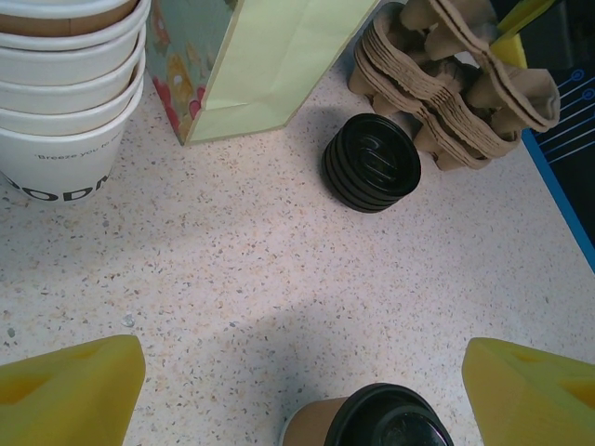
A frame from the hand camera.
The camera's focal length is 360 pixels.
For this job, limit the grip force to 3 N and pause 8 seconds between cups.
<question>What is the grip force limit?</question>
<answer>The grip force limit is 3 N.</answer>
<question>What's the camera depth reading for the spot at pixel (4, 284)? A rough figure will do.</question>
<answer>The distance from the camera to the spot at pixel (4, 284) is 22cm.</answer>
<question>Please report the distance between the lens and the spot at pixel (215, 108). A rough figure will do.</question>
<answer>The distance from the camera to the spot at pixel (215, 108) comes out to 27cm.</answer>
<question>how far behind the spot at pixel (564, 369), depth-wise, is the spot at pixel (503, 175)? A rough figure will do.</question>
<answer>Along the optical axis, the spot at pixel (503, 175) is offset behind the spot at pixel (564, 369) by 47cm.</answer>
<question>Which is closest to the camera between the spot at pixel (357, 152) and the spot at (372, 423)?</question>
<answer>In the comparison between the spot at pixel (357, 152) and the spot at (372, 423), the closer to the camera is the spot at (372, 423).</answer>
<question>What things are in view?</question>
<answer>There are stacked paper cups, a pale green bag with a floral side, black lids, brown cardboard carriers, a lidded cup and yellow gripper fingers on a speckled counter.</answer>
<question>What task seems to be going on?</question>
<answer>Putting lids on paper cups</answer>
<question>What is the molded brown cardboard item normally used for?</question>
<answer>It is normally used for carrying several drinks at once.</answer>
